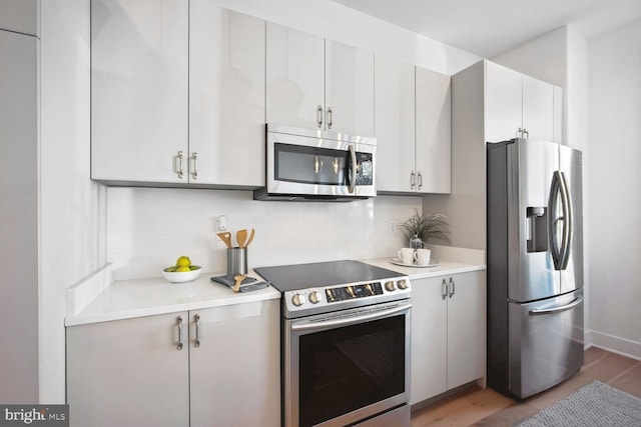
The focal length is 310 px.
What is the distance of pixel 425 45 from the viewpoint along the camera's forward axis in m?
2.91

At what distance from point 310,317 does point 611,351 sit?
10.3ft

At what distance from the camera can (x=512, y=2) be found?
8.04 ft

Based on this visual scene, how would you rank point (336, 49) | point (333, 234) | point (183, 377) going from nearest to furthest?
point (183, 377) < point (336, 49) < point (333, 234)

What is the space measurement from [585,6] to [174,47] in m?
3.18

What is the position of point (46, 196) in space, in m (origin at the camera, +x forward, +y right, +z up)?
(1.04, -0.92, 0.06)

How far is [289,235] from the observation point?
7.52ft

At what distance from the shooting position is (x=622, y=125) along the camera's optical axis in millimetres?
2811

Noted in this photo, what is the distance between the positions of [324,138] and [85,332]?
1543 mm

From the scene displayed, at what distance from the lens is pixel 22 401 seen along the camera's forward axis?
0.98 metres

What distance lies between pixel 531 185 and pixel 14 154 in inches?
108

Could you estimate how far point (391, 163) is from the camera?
2338 millimetres

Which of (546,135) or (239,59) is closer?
(239,59)

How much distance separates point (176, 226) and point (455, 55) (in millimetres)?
3042

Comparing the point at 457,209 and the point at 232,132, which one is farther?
the point at 457,209

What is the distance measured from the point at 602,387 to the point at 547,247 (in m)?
1.14

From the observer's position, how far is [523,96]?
2.56 m

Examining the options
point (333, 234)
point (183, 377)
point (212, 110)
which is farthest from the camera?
point (333, 234)

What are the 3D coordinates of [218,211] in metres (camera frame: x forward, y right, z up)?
(2.05, -0.68, 0.01)

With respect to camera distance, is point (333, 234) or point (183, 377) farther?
point (333, 234)

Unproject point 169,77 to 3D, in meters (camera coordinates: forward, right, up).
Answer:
(1.61, -0.79, 0.71)

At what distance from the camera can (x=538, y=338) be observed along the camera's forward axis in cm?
219

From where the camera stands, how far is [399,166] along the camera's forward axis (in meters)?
2.37
